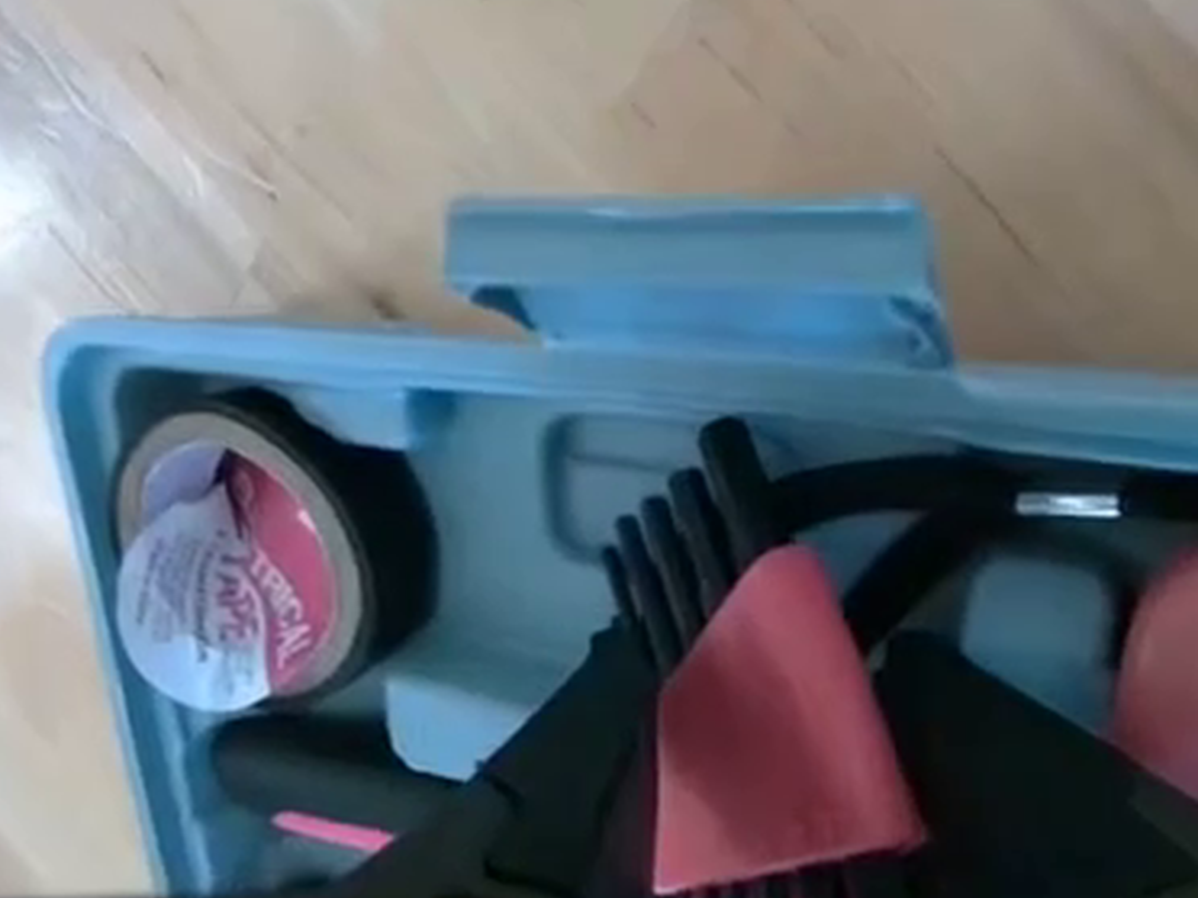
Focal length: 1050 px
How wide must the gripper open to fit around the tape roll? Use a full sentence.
The width of the tape roll is 1.6 inches.
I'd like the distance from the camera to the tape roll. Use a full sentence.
Looking through the camera, the tape roll is about 5.2 inches away.
